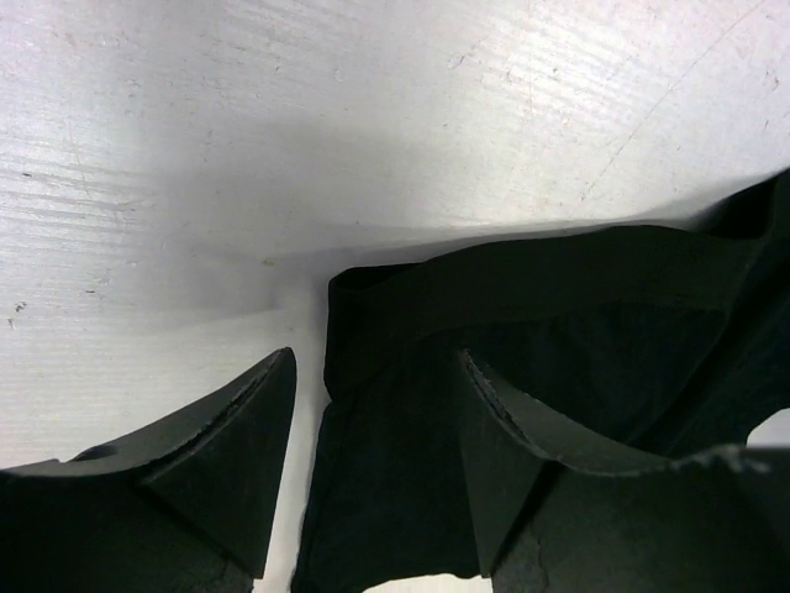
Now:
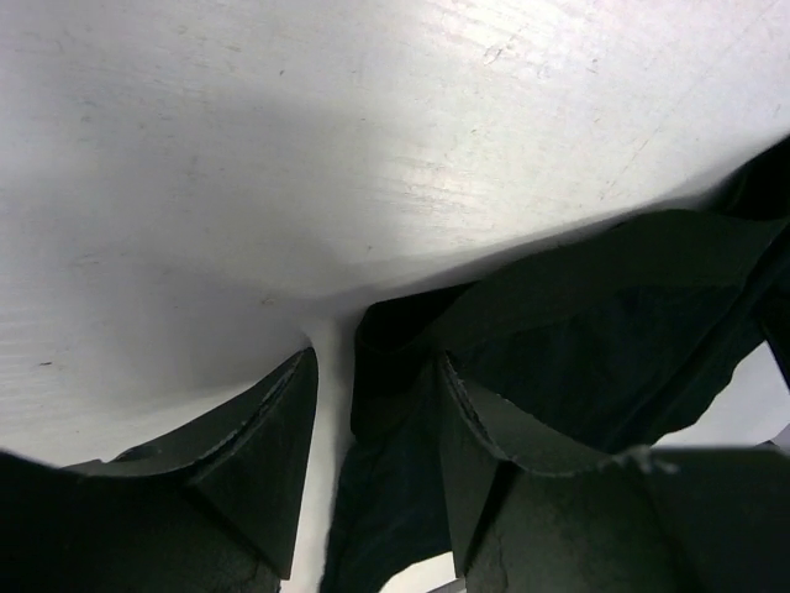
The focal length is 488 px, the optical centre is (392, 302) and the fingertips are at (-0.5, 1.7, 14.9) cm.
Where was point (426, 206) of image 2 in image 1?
[405, 188]
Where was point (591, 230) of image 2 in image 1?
[578, 230]
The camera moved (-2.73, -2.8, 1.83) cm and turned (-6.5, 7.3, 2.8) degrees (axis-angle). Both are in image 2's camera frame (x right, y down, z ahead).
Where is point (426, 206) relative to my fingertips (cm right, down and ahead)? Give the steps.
Match in image 1: (405, 188)
Lens distortion: small
Corrected for the turn = (405, 188) rotated by (6.5, -7.3, -2.8) degrees = (335, 128)
Disparity in x = 335 - 426 = -91 px
Pixels from centre = 335 - 392 = -57 px
Depth = (focal length × move right - pixels from centre × move ahead) / disparity = (488 × (-2.73) - (-57) × 1.83) / (-91) = (-1332.24 - (-104.31)) / (-91) = -1227.93 / (-91) = 13.5 cm
Right of the camera = (x - centre x) × depth / focal length = (426 - 392) × 13.5 / 488 = 0.9 cm
Down from the camera = (y - centre y) × depth / focal length = (206 - 302) × 13.5 / 488 = -2.7 cm
Offset = (right, down, depth) - fingertips = (0.9, -2.7, 13.5) - (-0.5, 1.7, 14.9) = (1.4, -4.4, -1.4) cm
Between the fingers? no
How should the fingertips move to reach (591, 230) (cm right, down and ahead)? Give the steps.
Match in image 1: (578, 230)
Lens distortion: small
Corrected for the turn = (578, 230) rotated by (6.5, -7.3, -2.8) degrees = (508, 169)
Disparity in x = 508 - 591 = -83 px
Pixels from centre = 508 - 392 = 116 px
Depth = (focal length × move right - pixels from centre × move ahead) / disparity = (488 × (-2.73) - 116 × 1.83) / (-83) = (-1332.24 - 212.28) / (-83) = -1544.52 / (-83) = 18.6 cm
Right of the camera = (x - centre x) × depth / focal length = (591 - 392) × 18.6 / 488 = 7.6 cm
Down from the camera = (y - centre y) × depth / focal length = (230 - 302) × 18.6 / 488 = -2.7 cm
Offset = (right, down, depth) - fingertips = (7.6, -2.7, 18.6) - (-0.5, 1.7, 14.9) = (8.1, -4.4, 3.7) cm
Between the fingers? no
